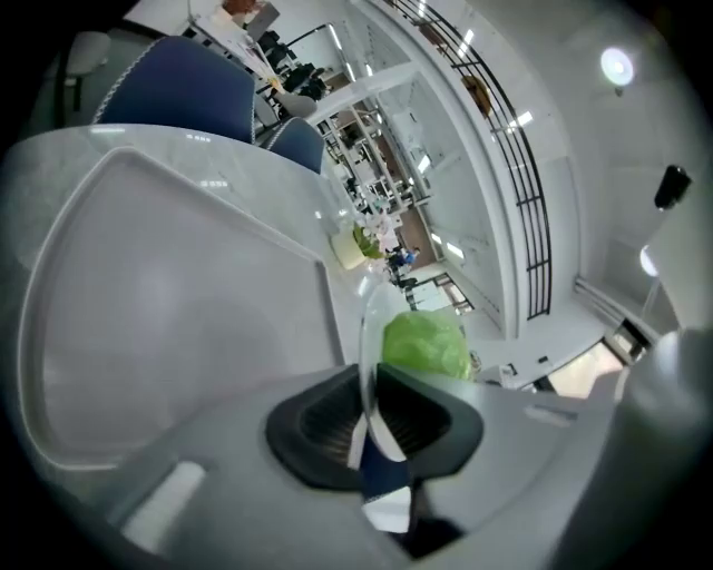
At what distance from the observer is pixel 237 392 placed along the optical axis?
12.8 centimetres

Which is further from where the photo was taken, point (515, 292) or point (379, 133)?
point (515, 292)

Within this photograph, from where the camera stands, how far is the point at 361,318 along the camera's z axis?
522mm

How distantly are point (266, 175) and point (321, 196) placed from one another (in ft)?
0.943

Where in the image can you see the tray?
(168, 302)

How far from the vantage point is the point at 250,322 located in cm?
17.7

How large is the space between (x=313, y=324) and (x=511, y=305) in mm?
3867

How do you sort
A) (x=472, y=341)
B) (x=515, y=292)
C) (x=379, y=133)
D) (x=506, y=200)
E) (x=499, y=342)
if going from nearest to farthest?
1. (x=506, y=200)
2. (x=379, y=133)
3. (x=515, y=292)
4. (x=499, y=342)
5. (x=472, y=341)

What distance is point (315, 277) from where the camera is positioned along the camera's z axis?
0.345 meters

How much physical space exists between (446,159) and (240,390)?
4011mm

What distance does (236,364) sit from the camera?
14.0 centimetres

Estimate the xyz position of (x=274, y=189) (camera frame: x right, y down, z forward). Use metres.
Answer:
(-0.204, -0.217, 0.331)

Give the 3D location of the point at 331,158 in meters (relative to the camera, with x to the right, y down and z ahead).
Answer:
(-1.062, -4.185, 4.796)

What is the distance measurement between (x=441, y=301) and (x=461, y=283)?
863 mm

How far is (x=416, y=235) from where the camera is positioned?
5.032m

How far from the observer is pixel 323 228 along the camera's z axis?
50.5 centimetres

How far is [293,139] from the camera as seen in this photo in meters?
0.470
